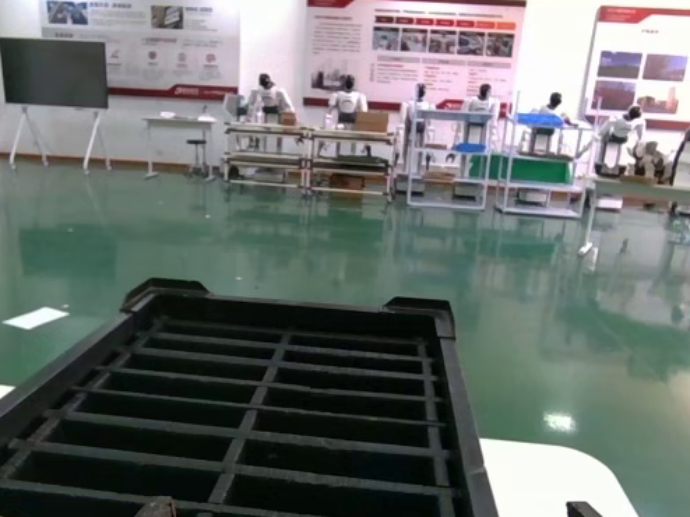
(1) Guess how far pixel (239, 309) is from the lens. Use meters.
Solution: 0.588 meters
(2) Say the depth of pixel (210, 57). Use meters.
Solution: 7.696 meters
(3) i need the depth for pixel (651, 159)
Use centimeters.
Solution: 454.1 centimeters
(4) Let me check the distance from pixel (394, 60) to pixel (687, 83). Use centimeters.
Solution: 405.2 centimeters
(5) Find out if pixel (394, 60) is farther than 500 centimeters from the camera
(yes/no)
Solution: yes
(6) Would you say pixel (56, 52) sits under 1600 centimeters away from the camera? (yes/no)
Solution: yes
